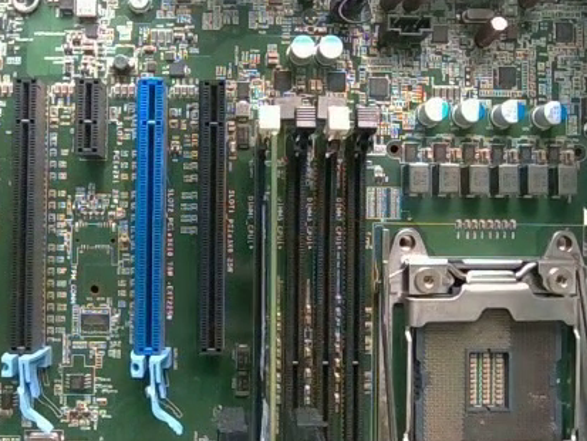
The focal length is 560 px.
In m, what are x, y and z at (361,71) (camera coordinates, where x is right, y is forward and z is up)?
(0.024, 0.200, 0.052)

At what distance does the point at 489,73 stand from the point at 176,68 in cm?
11.1

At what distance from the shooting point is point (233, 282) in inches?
7.61

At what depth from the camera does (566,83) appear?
0.688 feet

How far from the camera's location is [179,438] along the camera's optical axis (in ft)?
0.624

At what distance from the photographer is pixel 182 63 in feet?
0.631

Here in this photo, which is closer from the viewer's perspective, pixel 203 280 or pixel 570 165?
pixel 203 280

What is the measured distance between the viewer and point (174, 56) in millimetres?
191

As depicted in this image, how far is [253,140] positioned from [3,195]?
89mm

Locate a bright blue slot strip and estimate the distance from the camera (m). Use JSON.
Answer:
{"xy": [149, 225], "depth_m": 0.183}

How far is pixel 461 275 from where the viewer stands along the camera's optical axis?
19.8 centimetres

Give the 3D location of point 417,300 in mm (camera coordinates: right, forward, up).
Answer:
(41, 193, -27)

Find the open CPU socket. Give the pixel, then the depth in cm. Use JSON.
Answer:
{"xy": [499, 367], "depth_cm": 20.3}

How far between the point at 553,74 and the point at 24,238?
194mm

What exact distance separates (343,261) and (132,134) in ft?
0.279

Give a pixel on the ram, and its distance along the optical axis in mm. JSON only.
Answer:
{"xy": [272, 295], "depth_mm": 167}

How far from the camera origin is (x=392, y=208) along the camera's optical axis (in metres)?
0.201

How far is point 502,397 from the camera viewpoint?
203 millimetres
